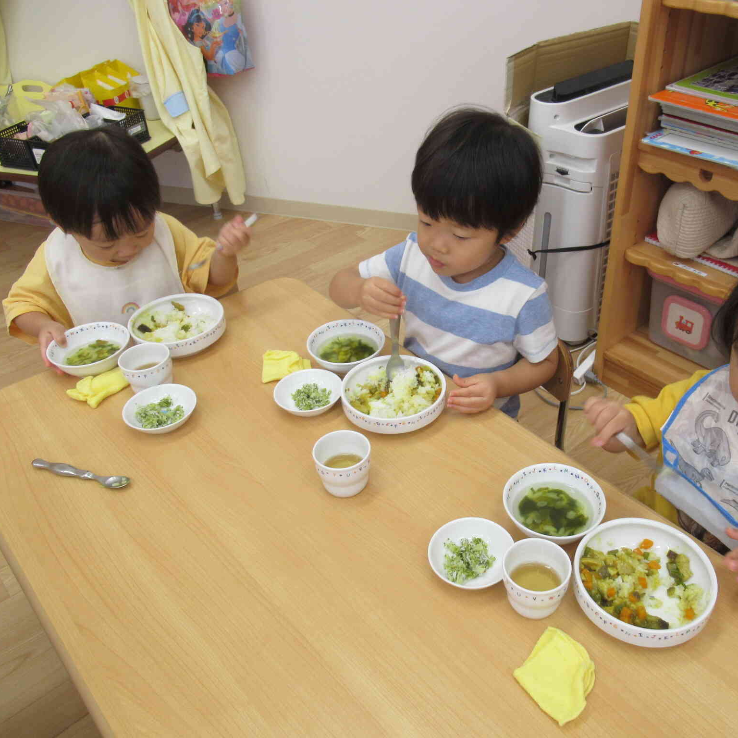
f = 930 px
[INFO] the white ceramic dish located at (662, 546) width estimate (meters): 0.17
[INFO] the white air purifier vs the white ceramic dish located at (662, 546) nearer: white ceramic dish
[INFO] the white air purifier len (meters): 0.55
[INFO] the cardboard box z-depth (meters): 1.89
